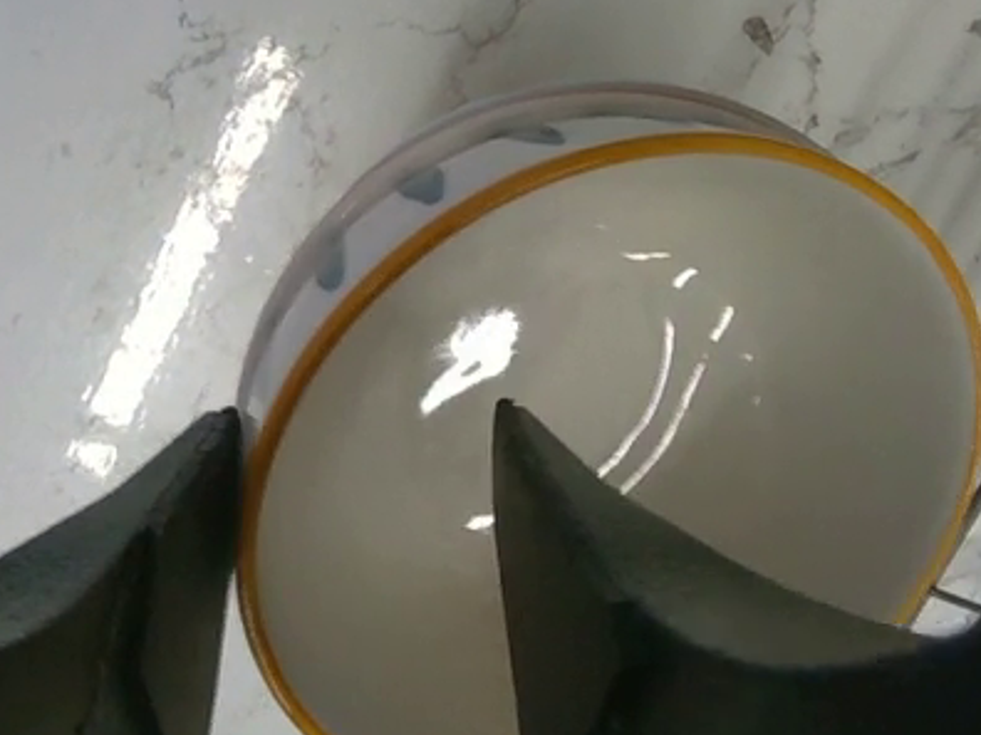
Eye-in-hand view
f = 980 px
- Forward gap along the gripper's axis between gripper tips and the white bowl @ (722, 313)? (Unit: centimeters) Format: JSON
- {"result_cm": 2.6}
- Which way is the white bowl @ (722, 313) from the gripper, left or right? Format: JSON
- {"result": "right"}
